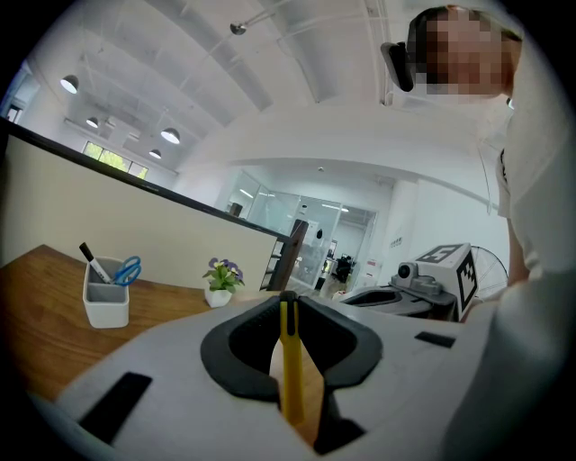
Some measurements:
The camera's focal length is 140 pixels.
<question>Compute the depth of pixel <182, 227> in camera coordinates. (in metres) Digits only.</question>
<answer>0.471</answer>
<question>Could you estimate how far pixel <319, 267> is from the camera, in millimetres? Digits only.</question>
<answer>3453</answer>
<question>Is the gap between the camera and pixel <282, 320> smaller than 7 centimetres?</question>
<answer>Nope.</answer>
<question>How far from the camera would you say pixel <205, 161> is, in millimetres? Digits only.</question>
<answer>3330</answer>
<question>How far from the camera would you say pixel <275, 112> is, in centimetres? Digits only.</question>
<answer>245.3</answer>
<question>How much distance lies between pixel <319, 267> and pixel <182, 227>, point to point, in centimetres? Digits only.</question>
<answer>337.8</answer>
